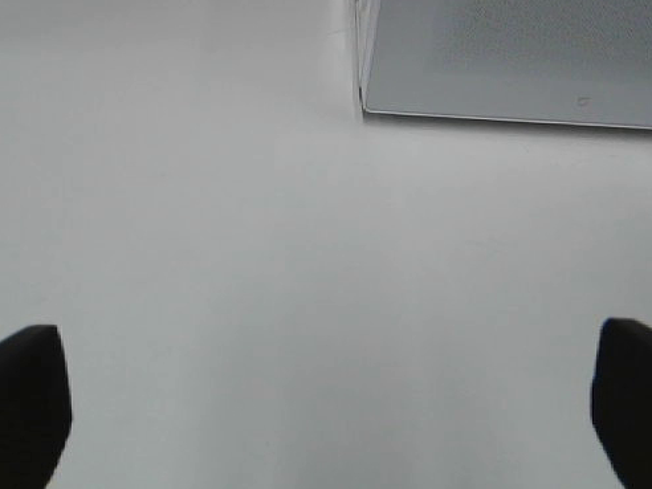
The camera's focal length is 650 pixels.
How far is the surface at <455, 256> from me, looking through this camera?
43.6 cm.
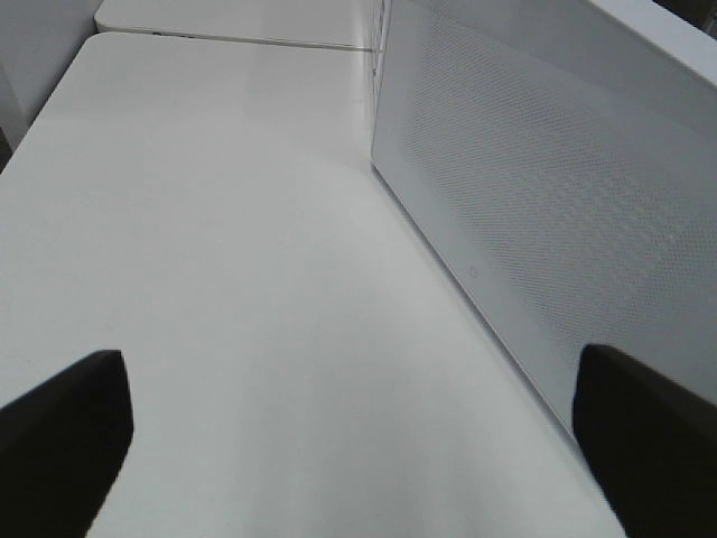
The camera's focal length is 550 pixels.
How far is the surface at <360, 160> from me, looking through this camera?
53.7 cm.
